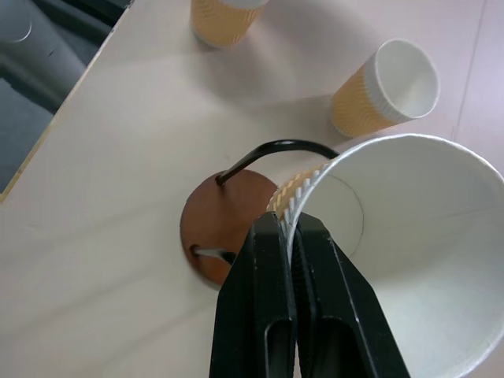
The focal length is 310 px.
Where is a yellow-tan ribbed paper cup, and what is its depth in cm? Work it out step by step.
Location: (398, 63)
Opposite edges: (358, 69), (410, 120)
Apparent size = sqrt((410 - 358)^2 + (120 - 69)^2) = 73 px
Actual size: about 6.6 cm
Distance from the camera = focal length * actual size / apparent size = 310 * 6.6 / 73 = 28.0 cm
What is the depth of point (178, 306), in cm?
25.7
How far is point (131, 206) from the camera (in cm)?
25.4
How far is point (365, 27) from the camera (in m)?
0.375
